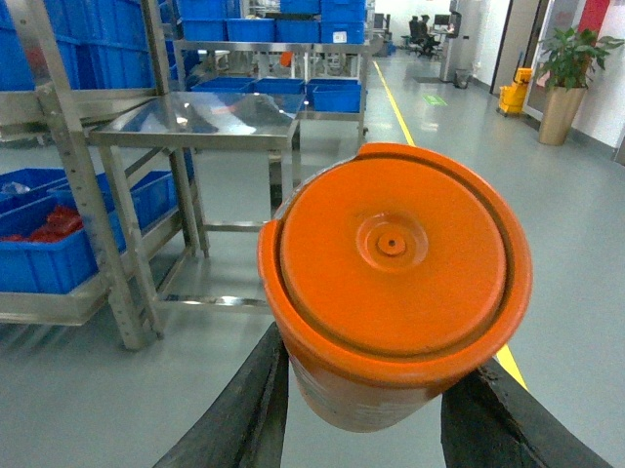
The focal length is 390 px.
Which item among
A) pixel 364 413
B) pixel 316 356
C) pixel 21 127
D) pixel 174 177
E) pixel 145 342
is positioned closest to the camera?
pixel 316 356

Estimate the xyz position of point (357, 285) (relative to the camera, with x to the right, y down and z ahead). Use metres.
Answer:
(0.006, 0.007, 0.063)

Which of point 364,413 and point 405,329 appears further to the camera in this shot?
point 364,413

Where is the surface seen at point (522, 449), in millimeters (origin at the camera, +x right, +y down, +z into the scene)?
(33, 34, 64)

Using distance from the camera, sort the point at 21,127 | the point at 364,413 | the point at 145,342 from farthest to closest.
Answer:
the point at 145,342 → the point at 21,127 → the point at 364,413

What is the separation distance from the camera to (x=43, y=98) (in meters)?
0.931

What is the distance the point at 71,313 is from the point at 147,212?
2.030 ft

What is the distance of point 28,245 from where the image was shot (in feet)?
3.474

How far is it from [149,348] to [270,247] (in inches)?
60.27

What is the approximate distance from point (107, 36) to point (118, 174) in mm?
513

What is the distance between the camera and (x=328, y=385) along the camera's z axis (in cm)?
7.3

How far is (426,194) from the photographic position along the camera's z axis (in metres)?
0.069

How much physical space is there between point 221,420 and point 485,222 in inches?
2.19

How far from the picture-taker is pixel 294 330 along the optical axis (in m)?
0.062

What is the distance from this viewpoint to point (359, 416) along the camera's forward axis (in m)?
0.088

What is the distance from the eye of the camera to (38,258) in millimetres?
1081

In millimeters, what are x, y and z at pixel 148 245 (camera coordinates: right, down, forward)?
(-682, 10, 1564)

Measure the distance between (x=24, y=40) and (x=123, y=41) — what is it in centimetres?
53.3

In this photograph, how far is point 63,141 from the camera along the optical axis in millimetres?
987

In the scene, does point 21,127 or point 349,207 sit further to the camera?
point 21,127

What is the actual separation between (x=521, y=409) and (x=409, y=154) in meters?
0.049

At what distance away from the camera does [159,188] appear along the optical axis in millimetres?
1741

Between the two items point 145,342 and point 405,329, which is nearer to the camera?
point 405,329
